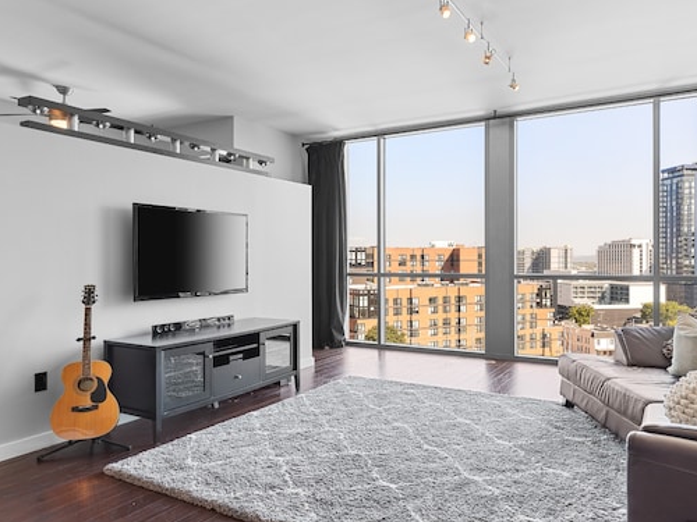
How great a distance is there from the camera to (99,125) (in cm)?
394

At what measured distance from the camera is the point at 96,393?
10.4 feet

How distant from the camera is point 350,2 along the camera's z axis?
3.33 meters

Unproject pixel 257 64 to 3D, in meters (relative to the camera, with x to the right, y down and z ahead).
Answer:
(-0.75, -1.62, 4.39)

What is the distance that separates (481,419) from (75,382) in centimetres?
261

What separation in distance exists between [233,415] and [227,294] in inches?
48.5

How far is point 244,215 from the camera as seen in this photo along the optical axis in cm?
484

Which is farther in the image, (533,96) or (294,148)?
(294,148)

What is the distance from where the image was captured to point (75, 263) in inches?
138

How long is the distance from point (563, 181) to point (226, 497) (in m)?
4.79

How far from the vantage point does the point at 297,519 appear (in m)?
2.24

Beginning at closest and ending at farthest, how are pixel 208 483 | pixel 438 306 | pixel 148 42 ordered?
pixel 208 483 → pixel 148 42 → pixel 438 306

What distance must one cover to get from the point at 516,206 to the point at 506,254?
0.54 meters

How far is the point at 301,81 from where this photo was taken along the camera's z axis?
4.80 m

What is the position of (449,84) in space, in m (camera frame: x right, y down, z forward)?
(0.94, -1.64, 4.90)

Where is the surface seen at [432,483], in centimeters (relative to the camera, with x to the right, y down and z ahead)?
(42, 111, 260)

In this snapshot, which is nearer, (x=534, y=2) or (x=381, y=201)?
(x=534, y=2)

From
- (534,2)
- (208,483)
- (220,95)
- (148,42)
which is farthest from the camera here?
(220,95)

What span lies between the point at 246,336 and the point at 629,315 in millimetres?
3899

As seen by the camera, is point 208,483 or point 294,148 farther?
point 294,148

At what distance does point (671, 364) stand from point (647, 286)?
2093 millimetres

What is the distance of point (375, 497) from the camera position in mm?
2446

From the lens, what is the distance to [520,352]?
234 inches
